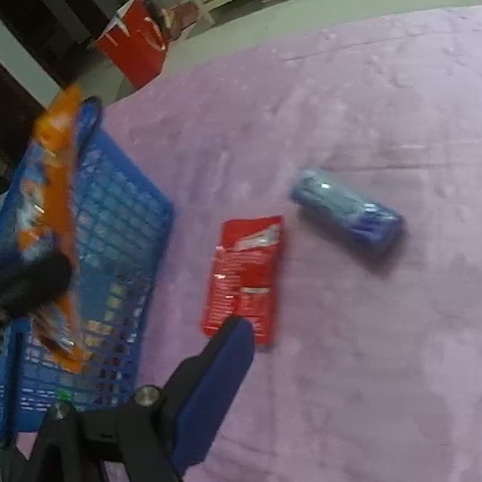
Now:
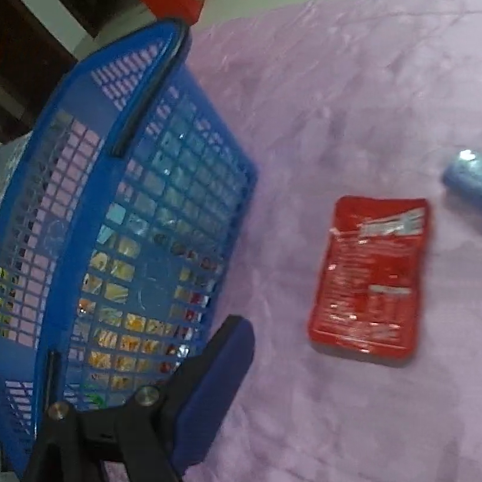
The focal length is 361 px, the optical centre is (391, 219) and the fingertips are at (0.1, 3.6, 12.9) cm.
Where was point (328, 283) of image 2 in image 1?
[215, 289]
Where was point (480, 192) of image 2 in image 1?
[315, 203]
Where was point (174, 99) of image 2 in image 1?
[96, 159]
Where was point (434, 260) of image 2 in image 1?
[290, 263]
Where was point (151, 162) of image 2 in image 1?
[82, 205]
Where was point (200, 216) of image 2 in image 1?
[125, 244]
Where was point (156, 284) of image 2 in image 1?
[94, 294]
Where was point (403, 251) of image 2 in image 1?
[263, 259]
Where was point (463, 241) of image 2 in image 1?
[313, 244]
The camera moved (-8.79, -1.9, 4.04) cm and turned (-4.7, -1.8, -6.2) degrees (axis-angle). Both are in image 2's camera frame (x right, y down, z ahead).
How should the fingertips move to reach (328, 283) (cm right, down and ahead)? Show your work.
Match in image 1: (215, 289)
Lens distortion: too large to triangulate
Depth by eye ~ 20.1 cm
Right of the camera = (x - centre x) * depth / focal length = (328 - 391) * 20.1 / 361 = -3.5 cm
Down from the camera = (y - centre y) * depth / focal length = (283 - 219) * 20.1 / 361 = 3.6 cm
From the fingertips = (right, down, depth) - fingertips = (-3.5, 3.6, 20.1) - (0.1, 3.6, 12.9) = (-3.6, 0.0, 7.2) cm
Is that point where the fingertips would close? no
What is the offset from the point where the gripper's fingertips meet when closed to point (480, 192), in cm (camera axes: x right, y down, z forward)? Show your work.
Match in image 1: (315, 203)
Lens distortion: small
Corrected for the turn = (315, 203) rotated by (4.7, 1.8, 6.2) degrees = (330, 166)
Shift in x = 330 - 480 = -150 px
Pixels from centre = 330 - 391 = -61 px
Depth = (focal length * move right - pixels from centre * move ahead) / shift = (361 * (-8.79) - (-61) * 4.04) / (-150) = (-3173.19 - (-246.44)) / (-150) = -2926.75 / (-150) = 19.5 cm
Right of the camera = (x - centre x) * depth / focal length = (480 - 391) * 19.5 / 361 = 4.8 cm
Down from the camera = (y - centre y) * depth / focal length = (192 - 219) * 19.5 / 361 = -1.5 cm
From the fingertips = (right, down, depth) - fingertips = (4.8, -1.5, 19.5) - (0.1, 3.6, 12.9) = (4.7, -5.1, 6.6) cm
Is that point where the fingertips would close? no
